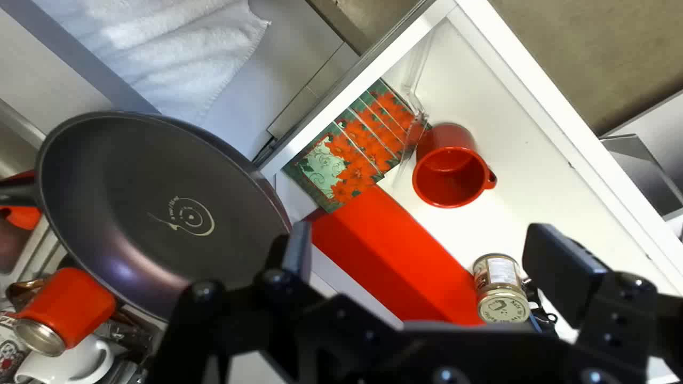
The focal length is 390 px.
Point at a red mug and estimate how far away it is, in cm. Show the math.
Position in the image: (454, 175)
Edge pixels: (425, 132), (467, 203)
Apparent span = sqrt((467 - 425)^2 + (203 - 132)^2) = 82 px
Real span: about 11.3 cm
Distance from the camera = focal length * real span / apparent span = 390 * 11.3 / 82 = 53.7 cm
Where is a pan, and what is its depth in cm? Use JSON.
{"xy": [162, 208], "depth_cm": 49.0}
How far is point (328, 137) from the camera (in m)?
0.572
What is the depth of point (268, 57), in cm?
79.8
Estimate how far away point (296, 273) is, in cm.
12.2
